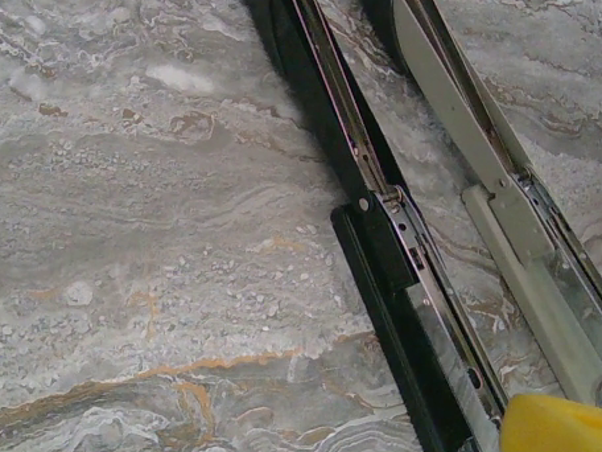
Based on the image, should the gripper go left or right to retreat from the black stapler at pixel (318, 83)? Left
Which horizontal direction does the pale stapler at pixel (483, 136) take toward the black stapler at pixel (318, 83) in this image, right or left? Left
Which vertical image direction should the gripper follow to keep its distance from the black stapler at pixel (318, 83)? Down
